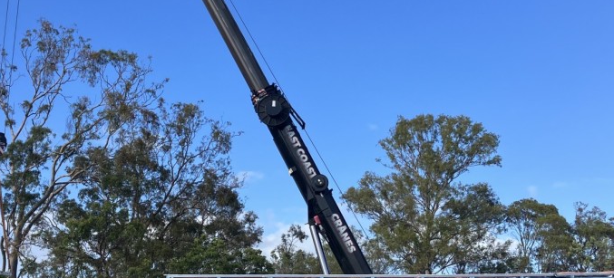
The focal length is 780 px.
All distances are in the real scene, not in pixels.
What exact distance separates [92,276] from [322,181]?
79.5ft

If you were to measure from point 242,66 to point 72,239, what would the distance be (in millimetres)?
23024

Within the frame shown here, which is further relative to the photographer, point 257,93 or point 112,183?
point 112,183

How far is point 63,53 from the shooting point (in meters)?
46.0

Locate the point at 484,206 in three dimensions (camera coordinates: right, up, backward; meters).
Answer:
(10.79, -4.15, -48.11)

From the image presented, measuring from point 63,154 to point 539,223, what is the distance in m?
30.1

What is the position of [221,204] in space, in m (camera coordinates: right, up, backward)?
(-5.24, -4.01, -47.74)

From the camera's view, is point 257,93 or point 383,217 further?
point 383,217

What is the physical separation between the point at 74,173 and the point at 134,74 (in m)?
6.84

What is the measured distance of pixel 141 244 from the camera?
42462 mm

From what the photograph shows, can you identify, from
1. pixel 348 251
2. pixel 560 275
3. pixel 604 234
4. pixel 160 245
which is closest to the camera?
pixel 560 275

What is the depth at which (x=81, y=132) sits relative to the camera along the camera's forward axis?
4575cm

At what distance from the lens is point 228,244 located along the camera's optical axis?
1832 inches

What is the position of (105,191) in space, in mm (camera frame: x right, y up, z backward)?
(-11577, -3021, -44377)

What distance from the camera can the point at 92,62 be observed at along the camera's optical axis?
150ft

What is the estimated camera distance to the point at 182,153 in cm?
4748

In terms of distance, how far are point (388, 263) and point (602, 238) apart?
49.4ft

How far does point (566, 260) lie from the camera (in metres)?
50.6

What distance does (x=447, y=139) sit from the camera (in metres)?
48.1

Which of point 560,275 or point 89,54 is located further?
point 89,54

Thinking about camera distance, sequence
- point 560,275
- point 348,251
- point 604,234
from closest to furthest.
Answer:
1. point 560,275
2. point 348,251
3. point 604,234

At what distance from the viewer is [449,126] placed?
48.3 metres

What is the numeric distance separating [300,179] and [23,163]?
28.1 metres
